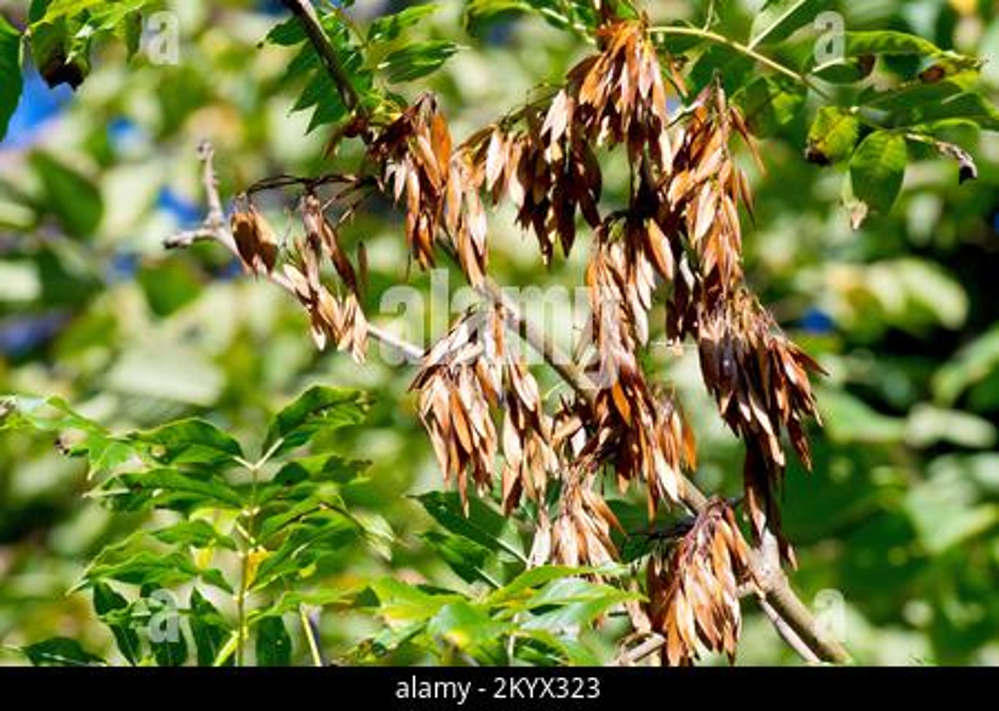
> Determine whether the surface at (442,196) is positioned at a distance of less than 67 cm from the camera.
No.
